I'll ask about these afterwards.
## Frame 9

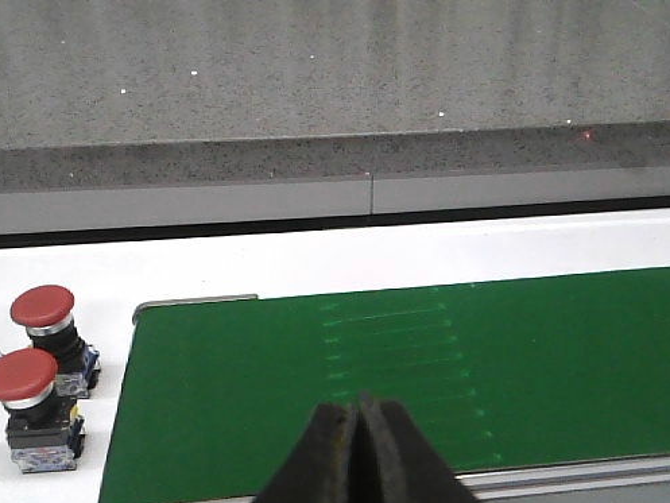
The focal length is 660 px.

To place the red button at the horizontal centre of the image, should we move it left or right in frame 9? Right
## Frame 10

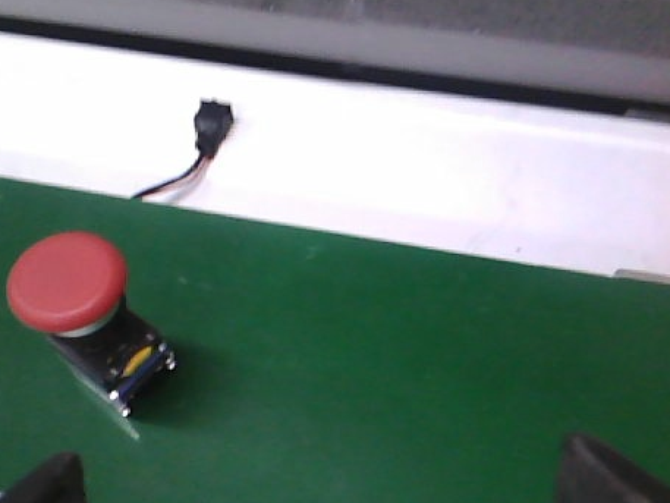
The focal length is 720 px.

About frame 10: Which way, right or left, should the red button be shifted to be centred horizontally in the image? Right
